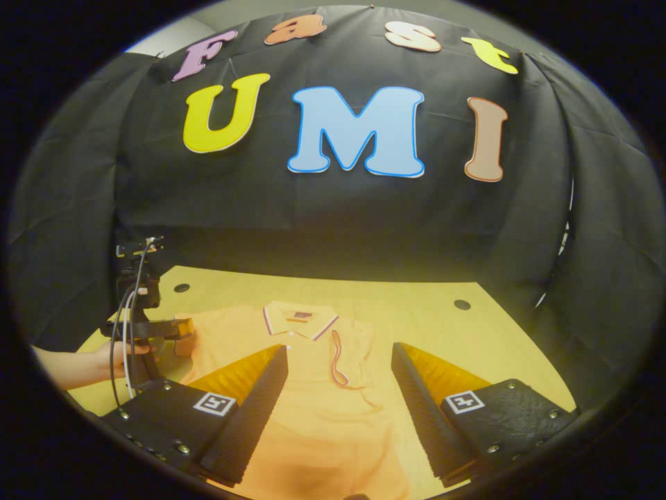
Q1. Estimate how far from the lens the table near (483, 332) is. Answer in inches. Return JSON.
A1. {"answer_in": 17}

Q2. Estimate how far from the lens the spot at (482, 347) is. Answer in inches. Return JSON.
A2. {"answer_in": 15}

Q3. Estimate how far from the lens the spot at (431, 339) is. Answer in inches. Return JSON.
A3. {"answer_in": 17}

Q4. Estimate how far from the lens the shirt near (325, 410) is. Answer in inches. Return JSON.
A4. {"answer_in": 10}

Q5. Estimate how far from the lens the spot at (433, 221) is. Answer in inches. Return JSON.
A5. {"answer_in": 23}

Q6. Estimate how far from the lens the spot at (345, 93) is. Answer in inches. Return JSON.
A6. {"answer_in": 18}

